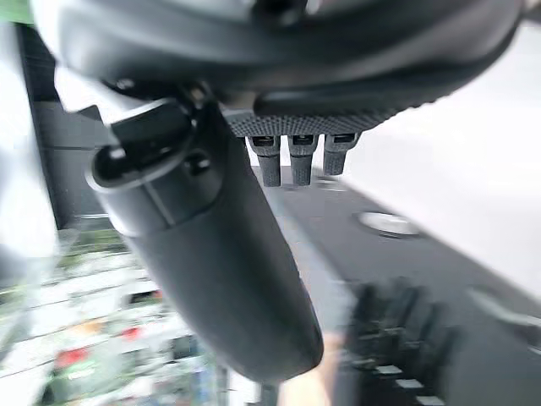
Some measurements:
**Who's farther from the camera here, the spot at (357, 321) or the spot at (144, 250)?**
spot at (357, 321)

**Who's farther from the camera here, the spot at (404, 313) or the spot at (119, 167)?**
spot at (404, 313)

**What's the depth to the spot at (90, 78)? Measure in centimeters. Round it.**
5

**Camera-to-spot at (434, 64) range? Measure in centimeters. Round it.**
5

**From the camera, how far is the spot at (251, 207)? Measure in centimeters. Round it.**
7

